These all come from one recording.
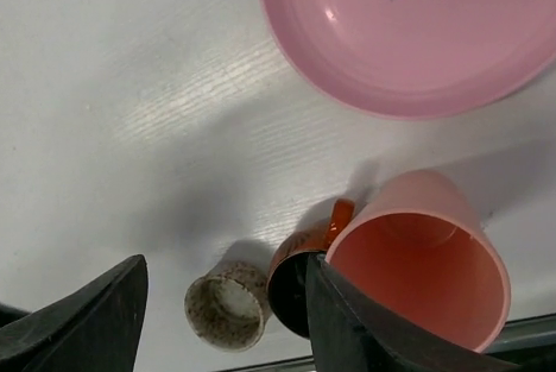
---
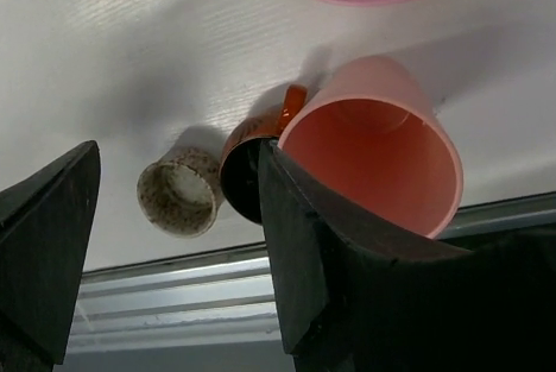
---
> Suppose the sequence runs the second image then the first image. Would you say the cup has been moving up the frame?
no
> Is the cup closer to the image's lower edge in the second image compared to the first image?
no
